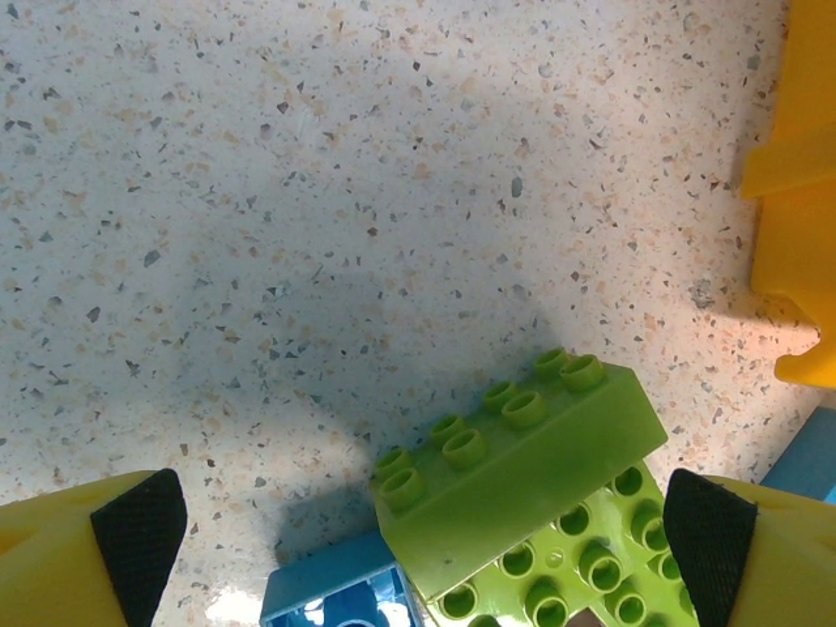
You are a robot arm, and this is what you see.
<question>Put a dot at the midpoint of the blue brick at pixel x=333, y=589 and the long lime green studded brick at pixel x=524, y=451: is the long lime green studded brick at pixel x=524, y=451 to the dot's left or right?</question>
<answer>right</answer>
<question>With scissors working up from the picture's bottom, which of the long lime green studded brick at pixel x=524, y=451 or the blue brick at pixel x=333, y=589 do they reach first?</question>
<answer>the blue brick</answer>
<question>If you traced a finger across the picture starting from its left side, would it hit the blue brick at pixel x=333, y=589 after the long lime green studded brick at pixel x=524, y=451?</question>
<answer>no</answer>
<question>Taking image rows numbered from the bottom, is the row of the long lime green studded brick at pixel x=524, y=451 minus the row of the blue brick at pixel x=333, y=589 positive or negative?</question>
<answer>positive</answer>
